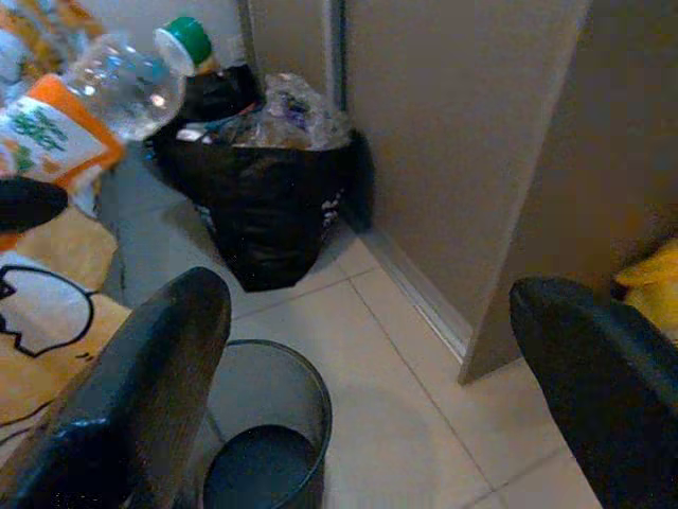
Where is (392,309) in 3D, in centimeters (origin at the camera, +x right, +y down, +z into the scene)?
(12.6, 13.7, 100.5)

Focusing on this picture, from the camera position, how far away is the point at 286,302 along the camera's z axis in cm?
103.2

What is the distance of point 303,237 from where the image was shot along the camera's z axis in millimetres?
1041

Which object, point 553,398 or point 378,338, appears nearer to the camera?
point 553,398

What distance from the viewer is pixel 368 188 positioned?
1.107m

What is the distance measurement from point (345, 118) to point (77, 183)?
800 millimetres

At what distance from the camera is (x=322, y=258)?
113.1 centimetres

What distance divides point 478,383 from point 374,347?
0.735ft

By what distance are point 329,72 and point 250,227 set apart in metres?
0.411

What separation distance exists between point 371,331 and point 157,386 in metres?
0.921

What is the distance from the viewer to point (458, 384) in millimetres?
872

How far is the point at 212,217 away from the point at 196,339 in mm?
986

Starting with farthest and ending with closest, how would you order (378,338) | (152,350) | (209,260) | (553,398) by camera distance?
1. (209,260)
2. (378,338)
3. (553,398)
4. (152,350)

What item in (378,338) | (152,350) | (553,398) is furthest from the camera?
(378,338)

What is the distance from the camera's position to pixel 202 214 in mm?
1046

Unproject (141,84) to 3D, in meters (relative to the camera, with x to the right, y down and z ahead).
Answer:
(-0.117, -0.099, 0.255)

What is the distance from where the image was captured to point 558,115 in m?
0.484

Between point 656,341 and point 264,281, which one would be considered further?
point 264,281

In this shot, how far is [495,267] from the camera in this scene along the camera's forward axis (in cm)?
66.1

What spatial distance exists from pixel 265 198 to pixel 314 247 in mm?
189

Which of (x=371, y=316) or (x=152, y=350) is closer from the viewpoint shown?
(x=152, y=350)

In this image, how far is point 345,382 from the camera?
0.884 meters

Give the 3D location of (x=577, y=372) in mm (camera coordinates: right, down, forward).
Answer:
(45, 23, 81)
